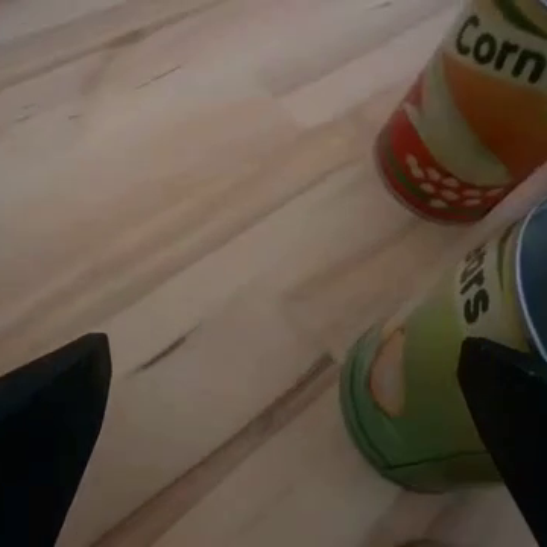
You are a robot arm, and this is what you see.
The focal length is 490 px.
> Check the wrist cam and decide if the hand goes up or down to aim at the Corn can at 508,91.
Looks like up.
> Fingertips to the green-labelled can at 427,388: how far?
Something like 4.7 centimetres.
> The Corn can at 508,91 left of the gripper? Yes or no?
no
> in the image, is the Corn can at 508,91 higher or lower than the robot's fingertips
In the image, the Corn can at 508,91 appears higher than the robot's fingertips.
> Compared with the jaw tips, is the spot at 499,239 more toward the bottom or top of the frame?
The spot at 499,239 is nearer the top of the frame than the jaw tips.
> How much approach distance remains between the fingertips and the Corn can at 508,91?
Estimated 8.4 centimetres.
